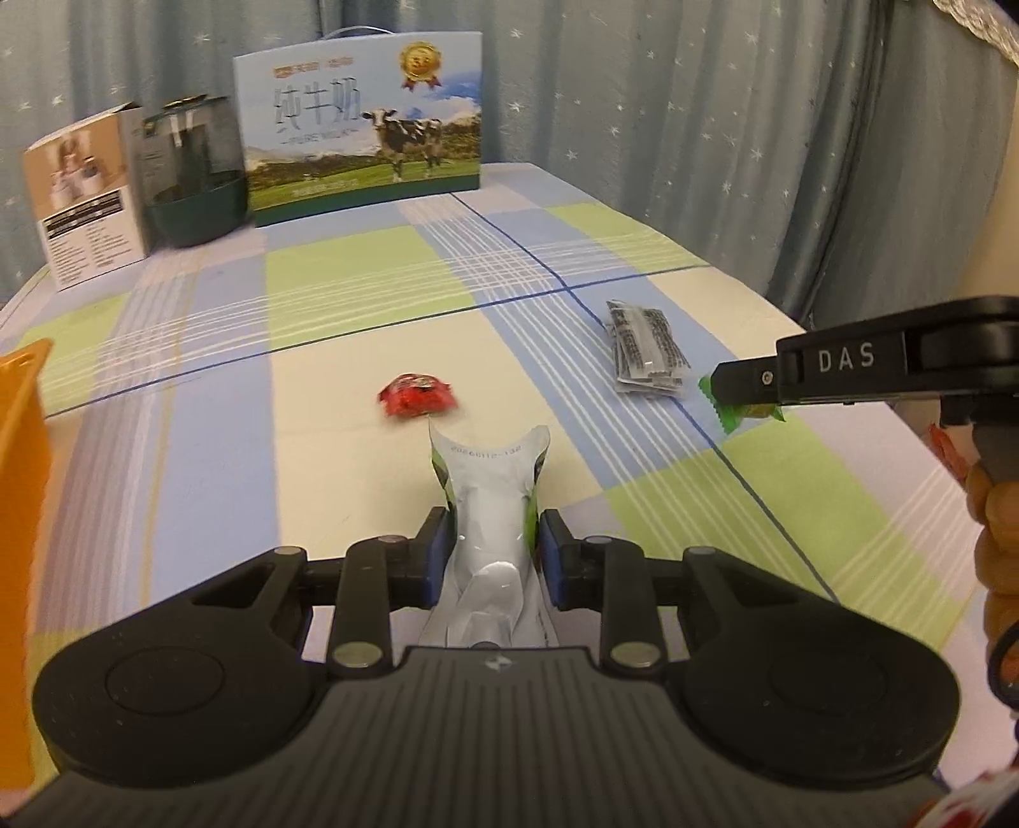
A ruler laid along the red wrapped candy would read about 4.0 cm.
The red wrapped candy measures 2.3 cm across.
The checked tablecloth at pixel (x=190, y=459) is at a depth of 21.8 cm.
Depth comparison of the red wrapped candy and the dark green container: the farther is the dark green container.
